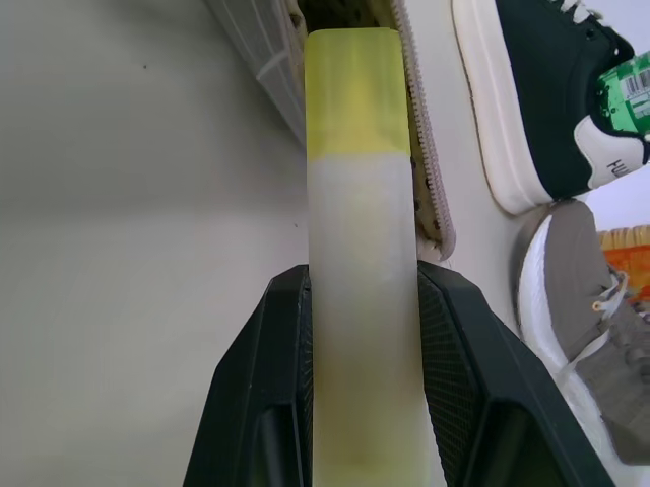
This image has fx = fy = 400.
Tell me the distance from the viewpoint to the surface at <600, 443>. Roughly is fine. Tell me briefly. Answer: About 37 cm from the camera.
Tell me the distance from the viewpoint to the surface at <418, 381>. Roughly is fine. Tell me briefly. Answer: About 8 cm from the camera.
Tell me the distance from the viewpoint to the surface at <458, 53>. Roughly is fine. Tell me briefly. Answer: About 36 cm from the camera.
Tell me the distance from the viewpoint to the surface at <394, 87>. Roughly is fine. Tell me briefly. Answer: About 9 cm from the camera.
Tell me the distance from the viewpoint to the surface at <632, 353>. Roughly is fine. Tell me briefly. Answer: About 32 cm from the camera.
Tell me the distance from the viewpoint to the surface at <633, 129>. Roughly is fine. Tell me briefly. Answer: About 30 cm from the camera.
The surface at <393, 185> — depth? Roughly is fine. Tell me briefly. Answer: About 9 cm from the camera.
